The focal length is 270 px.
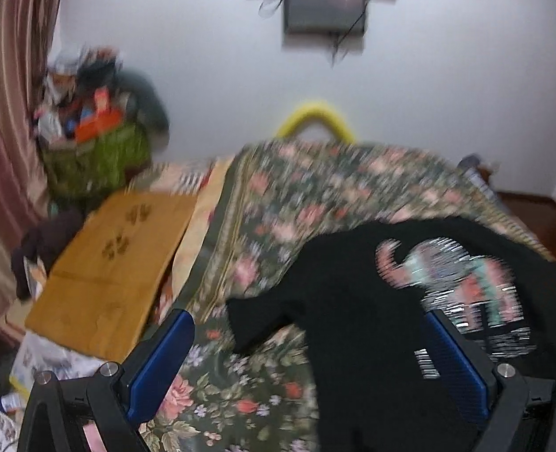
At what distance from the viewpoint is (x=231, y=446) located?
0.707 feet

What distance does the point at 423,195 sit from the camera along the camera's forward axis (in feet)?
2.07

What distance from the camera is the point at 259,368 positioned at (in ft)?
0.93

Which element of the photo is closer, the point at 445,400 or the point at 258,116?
the point at 445,400

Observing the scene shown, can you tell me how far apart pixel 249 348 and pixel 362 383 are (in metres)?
0.15

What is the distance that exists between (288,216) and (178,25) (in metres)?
1.32

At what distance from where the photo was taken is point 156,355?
7.9cm

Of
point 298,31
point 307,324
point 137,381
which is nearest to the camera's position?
point 137,381

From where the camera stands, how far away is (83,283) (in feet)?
1.53

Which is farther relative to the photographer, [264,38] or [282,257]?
[264,38]

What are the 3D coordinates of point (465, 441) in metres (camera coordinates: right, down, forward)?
(0.150, 0.180, 0.130)

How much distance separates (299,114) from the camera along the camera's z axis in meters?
1.40

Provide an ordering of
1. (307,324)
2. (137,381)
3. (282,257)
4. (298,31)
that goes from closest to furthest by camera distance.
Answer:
1. (137,381)
2. (307,324)
3. (282,257)
4. (298,31)

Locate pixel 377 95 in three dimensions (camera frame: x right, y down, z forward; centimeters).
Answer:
(52.3, -72.0, 129.0)

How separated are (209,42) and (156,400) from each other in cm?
155.3

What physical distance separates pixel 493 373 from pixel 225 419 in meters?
0.28

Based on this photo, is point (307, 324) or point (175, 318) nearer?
point (175, 318)

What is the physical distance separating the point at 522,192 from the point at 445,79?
119.7 centimetres

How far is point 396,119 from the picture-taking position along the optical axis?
1360 mm

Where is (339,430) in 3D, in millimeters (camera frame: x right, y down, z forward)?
(48, 175, 179)

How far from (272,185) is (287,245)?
0.18m

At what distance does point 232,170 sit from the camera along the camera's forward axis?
2.286 feet

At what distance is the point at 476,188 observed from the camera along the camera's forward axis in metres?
0.62
